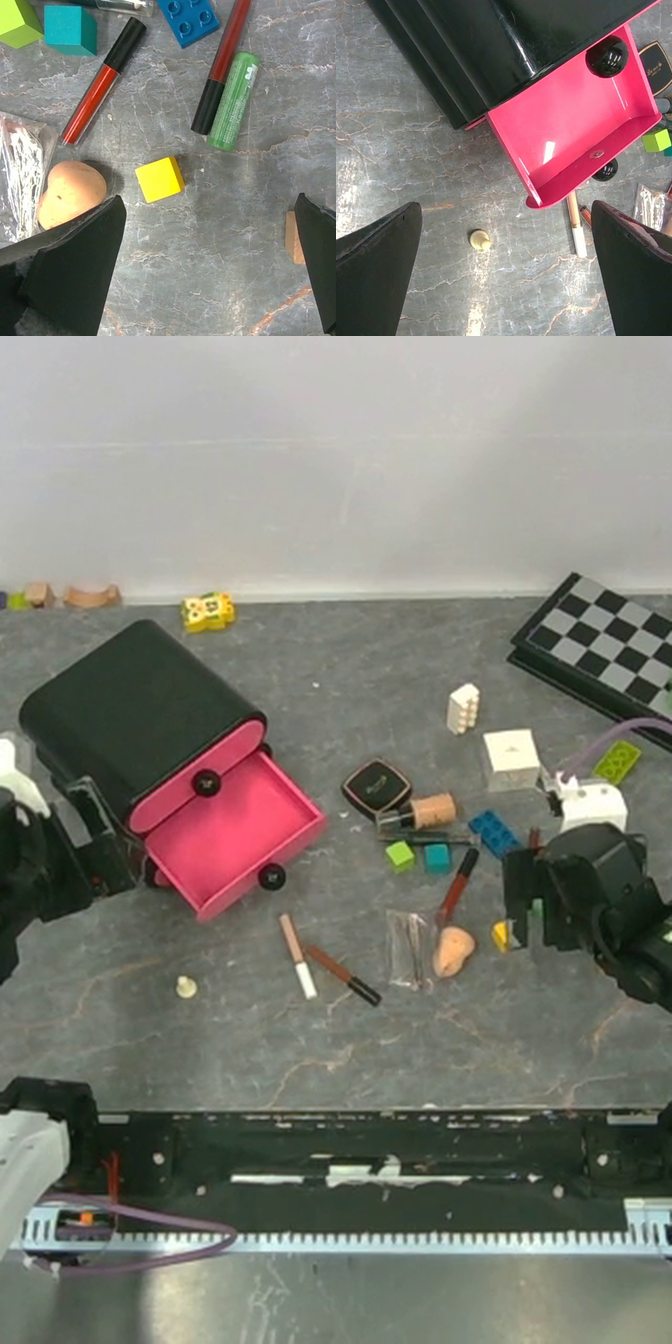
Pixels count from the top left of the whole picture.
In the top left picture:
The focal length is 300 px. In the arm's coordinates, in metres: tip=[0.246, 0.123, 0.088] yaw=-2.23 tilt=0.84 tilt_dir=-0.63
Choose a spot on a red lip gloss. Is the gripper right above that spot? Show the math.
Red lip gloss: pixel (103, 80)
Going straight down, the gripper lands at: (213, 185)
Gap right in the picture ~ -0.078 m
Gap up in the picture ~ 0.076 m
Picture right, in the arm's axes = (cos(yaw), sin(yaw)) = (cos(-2.23), sin(-2.23)) = (-0.612, -0.790)
Picture up, in the arm's axes = (-sin(yaw), cos(yaw)) = (0.790, -0.612)
Move = gap right * picture right + gap up * picture up = -0.078 * (-0.612, -0.790) + 0.076 * (0.790, -0.612) = (0.108, 0.015) m
Target = tip + move = (0.246, 0.123) + (0.108, 0.015) = (0.354, 0.138) m
Distance to move = sqrt(0.108**2 + 0.015**2) = 0.109 m
Lined up (within 0.02 m)? 0.109 >= 0.02, so no
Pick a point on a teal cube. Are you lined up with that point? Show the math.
Teal cube: pixel (70, 30)
Going straight down, the gripper lands at: (213, 185)
Gap right in the picture ~ -0.093 m
Gap up in the picture ~ 0.106 m
Picture right, in the arm's axes = (cos(yaw), sin(yaw)) = (cos(-2.23), sin(-2.23)) = (-0.612, -0.790)
Picture up, in the arm's axes = (-sin(yaw), cos(yaw)) = (0.790, -0.612)
Move = gap right * picture right + gap up * picture up = -0.093 * (-0.612, -0.790) + 0.106 * (0.790, -0.612) = (0.141, 0.009) m
Target = tip + move = (0.246, 0.123) + (0.141, 0.009) = (0.387, 0.132) m
Distance to move = sqrt(0.141**2 + 0.009**2) = 0.141 m
Lined up (within 0.02 m)? 0.141 >= 0.02, so no
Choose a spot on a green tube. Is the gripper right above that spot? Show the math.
Green tube: pixel (234, 101)
Going straight down, the gripper lands at: (213, 185)
Gap right in the picture ~ 0.015 m
Gap up in the picture ~ 0.059 m
Picture right, in the arm's axes = (cos(yaw), sin(yaw)) = (cos(-2.23), sin(-2.23)) = (-0.612, -0.790)
Picture up, in the arm's axes = (-sin(yaw), cos(yaw)) = (0.790, -0.612)
Move = gap right * picture right + gap up * picture up = 0.015 * (-0.612, -0.790) + 0.059 * (0.790, -0.612) = (0.037, -0.048) m
Target = tip + move = (0.246, 0.123) + (0.037, -0.048) = (0.283, 0.075) m
Distance to move = sqrt(0.037**2 + (-0.048)**2) = 0.061 m
Lined up (within 0.02 m)? 0.061 >= 0.02, so no
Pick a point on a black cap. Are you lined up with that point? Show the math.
Black cap: pixel (209, 105)
Going straight down, the gripper lands at: (213, 185)
Gap right in the picture ~ -0.003 m
Gap up in the picture ~ 0.059 m
Picture right, in the arm's axes = (cos(yaw), sin(yaw)) = (cos(-2.23), sin(-2.23)) = (-0.612, -0.790)
Picture up, in the arm's axes = (-sin(yaw), cos(yaw)) = (0.790, -0.612)
Move = gap right * picture right + gap up * picture up = -0.003 * (-0.612, -0.790) + 0.059 * (0.790, -0.612) = (0.048, -0.034) m
Target = tip + move = (0.246, 0.123) + (0.048, -0.034) = (0.294, 0.089) m
Distance to move = sqrt(0.048**2 + (-0.034)**2) = 0.059 m
Lined up (within 0.02 m)? 0.059 >= 0.02, so no
